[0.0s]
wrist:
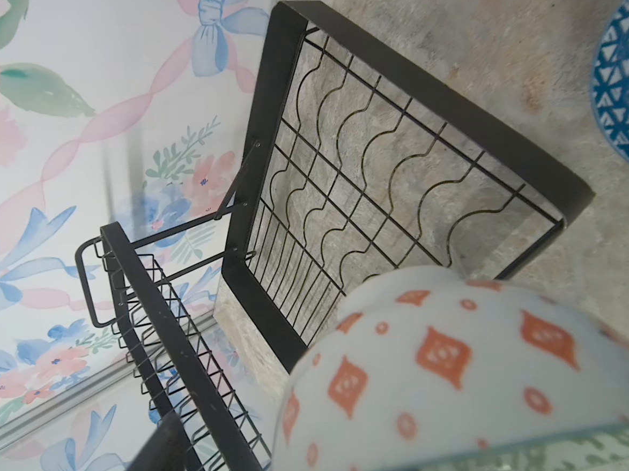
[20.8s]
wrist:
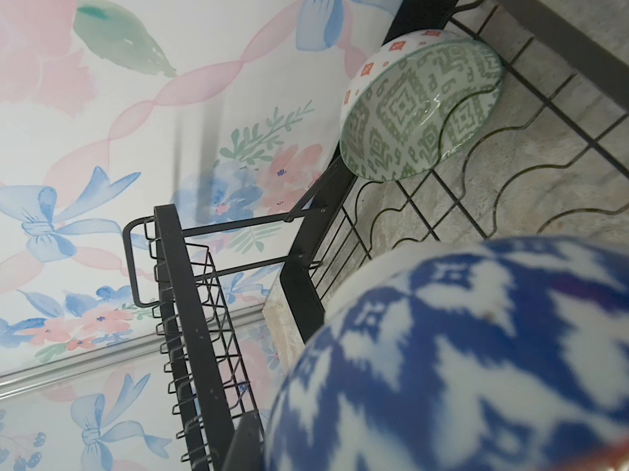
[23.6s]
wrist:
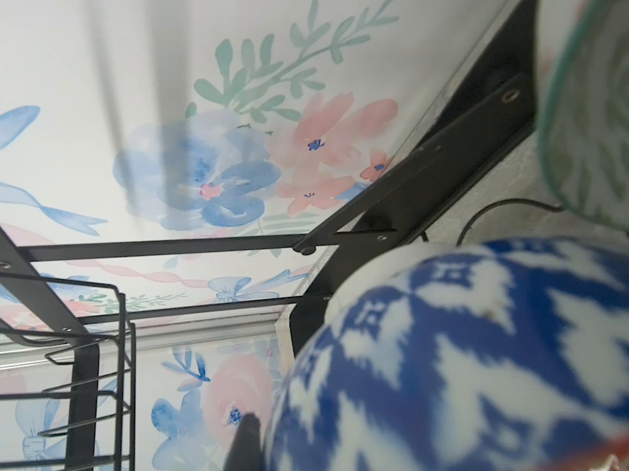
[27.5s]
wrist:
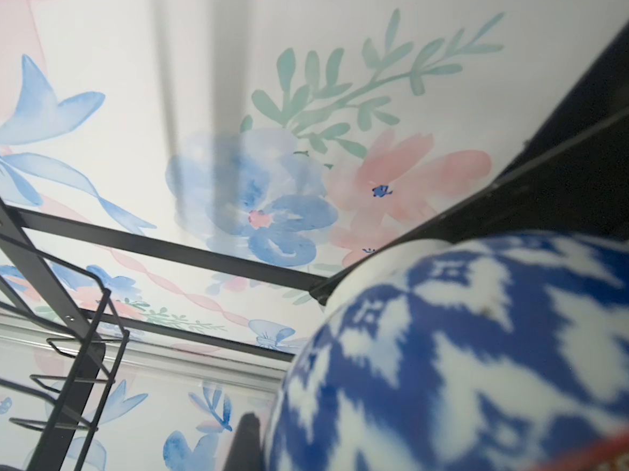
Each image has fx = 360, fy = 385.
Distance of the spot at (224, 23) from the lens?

About 6.8 inches

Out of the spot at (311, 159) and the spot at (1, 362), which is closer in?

The spot at (311, 159)

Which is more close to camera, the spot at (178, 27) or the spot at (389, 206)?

The spot at (178, 27)

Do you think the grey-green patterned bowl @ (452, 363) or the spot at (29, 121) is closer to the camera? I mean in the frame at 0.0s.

The grey-green patterned bowl @ (452, 363)

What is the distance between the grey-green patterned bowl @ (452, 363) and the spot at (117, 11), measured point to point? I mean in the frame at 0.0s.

About 15.6 inches

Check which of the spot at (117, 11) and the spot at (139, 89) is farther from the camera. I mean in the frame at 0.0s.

The spot at (139, 89)

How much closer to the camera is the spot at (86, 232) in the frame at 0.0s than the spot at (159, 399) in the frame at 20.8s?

9.8 inches

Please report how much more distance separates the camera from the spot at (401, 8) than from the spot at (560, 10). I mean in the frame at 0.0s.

About 2.6 inches

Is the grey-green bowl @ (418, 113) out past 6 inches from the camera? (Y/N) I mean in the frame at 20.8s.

Y

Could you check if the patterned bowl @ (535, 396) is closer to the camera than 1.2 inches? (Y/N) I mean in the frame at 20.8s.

N

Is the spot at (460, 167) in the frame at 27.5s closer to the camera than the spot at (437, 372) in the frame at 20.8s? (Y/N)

N

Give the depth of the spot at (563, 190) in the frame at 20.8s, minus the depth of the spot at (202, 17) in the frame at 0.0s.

-5.2 inches

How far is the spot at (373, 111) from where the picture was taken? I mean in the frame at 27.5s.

About 8.1 inches

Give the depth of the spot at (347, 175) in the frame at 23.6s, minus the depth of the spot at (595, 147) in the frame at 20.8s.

4.1 inches

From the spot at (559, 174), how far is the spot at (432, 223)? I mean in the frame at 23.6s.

About 5.3 inches

